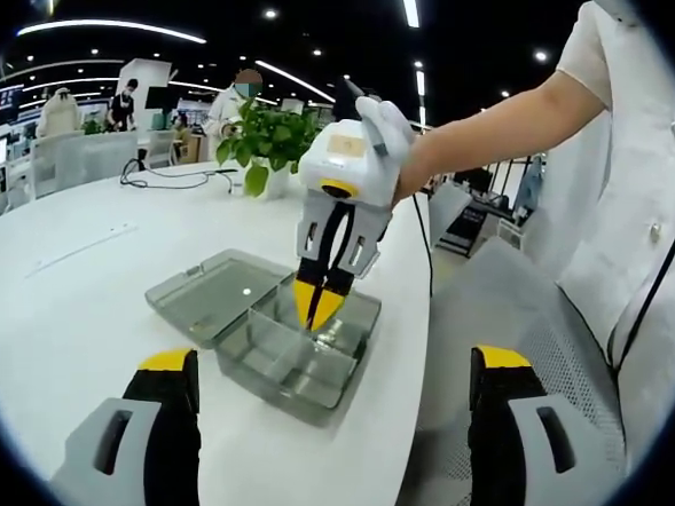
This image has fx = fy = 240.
The box seen at [268, 369] — depth? (in cm) 21.1
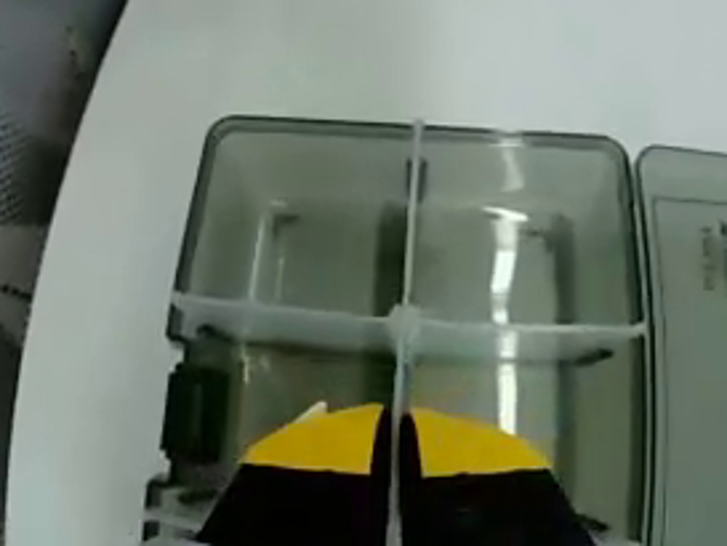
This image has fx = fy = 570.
The box seen at [206, 233] — depth? (in cm) 14.4
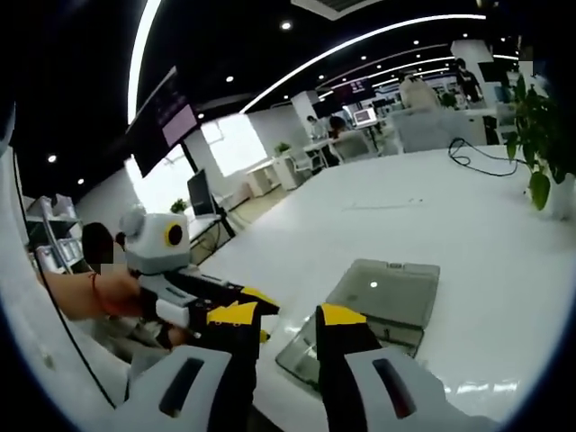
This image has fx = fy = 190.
The box seen at [387, 292] — depth? (in cm) 24.7
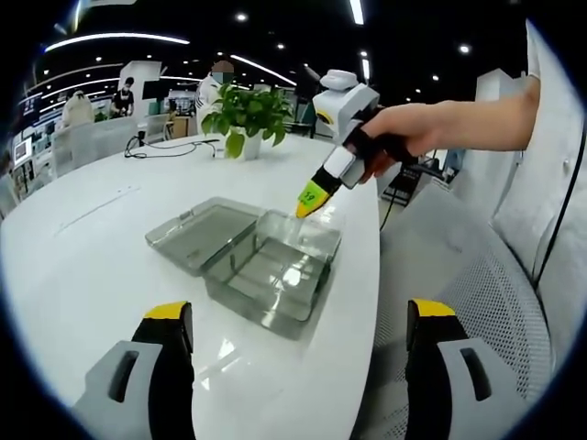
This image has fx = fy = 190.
The box seen at [266, 267] — depth? (in cm) 25.0
